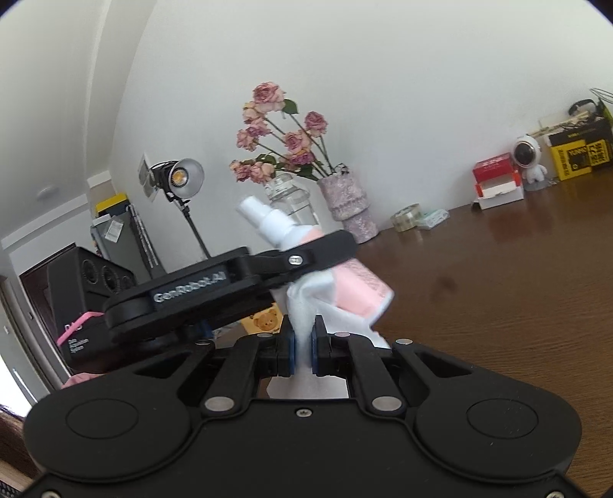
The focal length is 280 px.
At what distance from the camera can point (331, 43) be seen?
0.71 metres

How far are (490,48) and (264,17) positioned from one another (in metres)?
0.78

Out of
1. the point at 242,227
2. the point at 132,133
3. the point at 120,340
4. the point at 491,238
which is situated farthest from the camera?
the point at 132,133

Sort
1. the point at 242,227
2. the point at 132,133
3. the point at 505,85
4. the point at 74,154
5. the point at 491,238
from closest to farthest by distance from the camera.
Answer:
the point at 491,238
the point at 505,85
the point at 242,227
the point at 132,133
the point at 74,154

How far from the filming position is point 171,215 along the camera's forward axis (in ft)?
6.56

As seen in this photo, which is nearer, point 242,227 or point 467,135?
point 467,135

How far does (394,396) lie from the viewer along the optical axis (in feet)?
0.19

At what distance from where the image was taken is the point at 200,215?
1.64 metres

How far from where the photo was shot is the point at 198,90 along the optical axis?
1188mm

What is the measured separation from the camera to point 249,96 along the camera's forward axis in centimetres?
101.5

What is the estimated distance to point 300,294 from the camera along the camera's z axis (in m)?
0.14

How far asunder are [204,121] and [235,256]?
138.6 centimetres

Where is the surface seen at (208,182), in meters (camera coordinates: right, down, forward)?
(-0.506, -0.373, 1.451)

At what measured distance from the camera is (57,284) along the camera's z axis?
0.12 m

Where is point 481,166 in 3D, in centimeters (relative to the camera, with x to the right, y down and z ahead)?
(43.1, -20.5, 56.8)

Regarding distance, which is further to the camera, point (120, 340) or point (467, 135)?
point (467, 135)

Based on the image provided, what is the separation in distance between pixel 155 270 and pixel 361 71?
265.3 centimetres

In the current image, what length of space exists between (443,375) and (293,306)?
0.247ft

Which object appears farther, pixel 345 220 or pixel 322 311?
pixel 345 220

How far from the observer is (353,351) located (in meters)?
0.09

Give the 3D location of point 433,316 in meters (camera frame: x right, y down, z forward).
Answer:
(0.168, 0.084, 0.333)

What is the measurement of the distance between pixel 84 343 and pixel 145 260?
9.488 ft

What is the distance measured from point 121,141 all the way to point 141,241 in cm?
103.7
